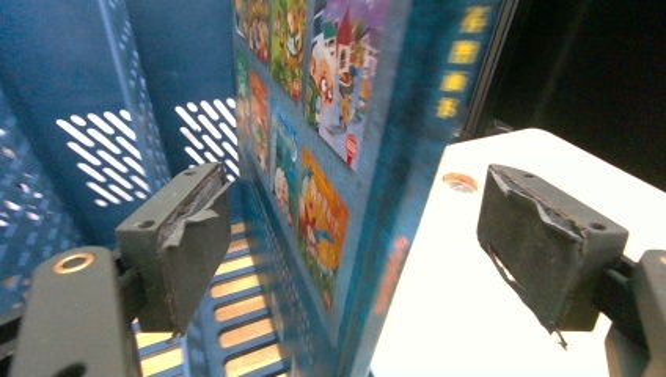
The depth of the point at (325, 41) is 0.095 meters.
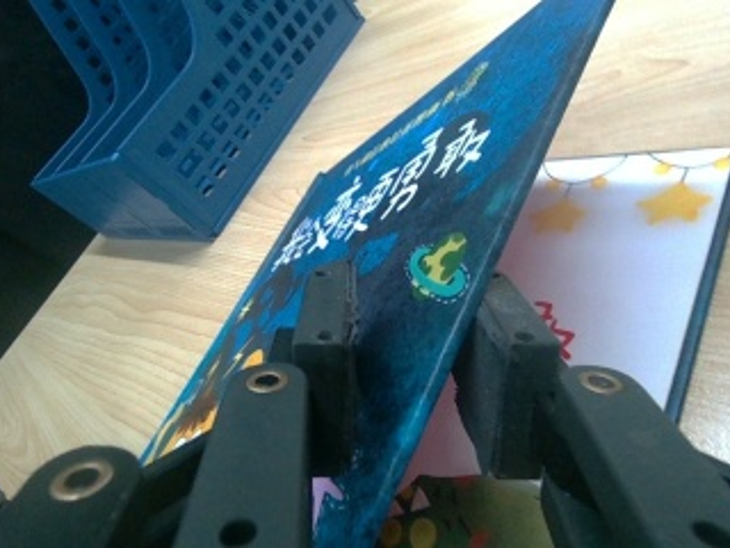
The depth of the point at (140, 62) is 0.471 meters.
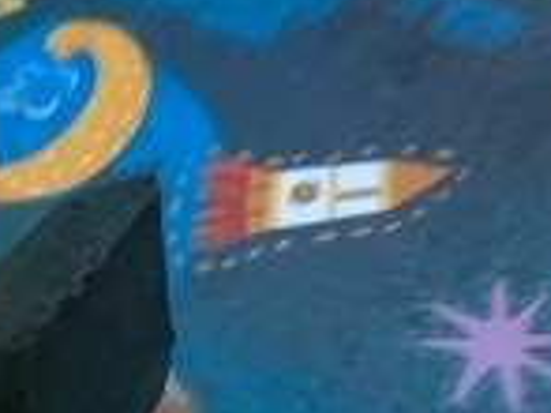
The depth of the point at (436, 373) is 0.115 meters.
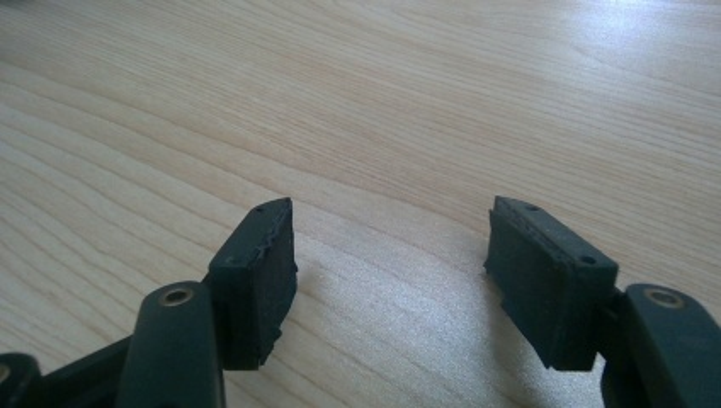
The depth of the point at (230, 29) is 0.187 meters.
